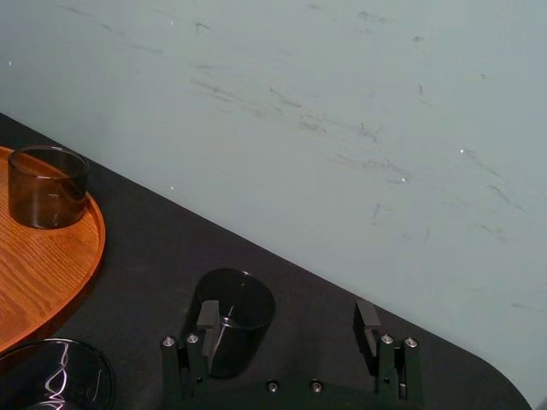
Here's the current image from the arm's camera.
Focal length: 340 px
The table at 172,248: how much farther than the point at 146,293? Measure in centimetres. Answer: ~6.9 cm
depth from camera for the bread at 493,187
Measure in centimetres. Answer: I'd need a view that shows the bread, and this one doesn't.
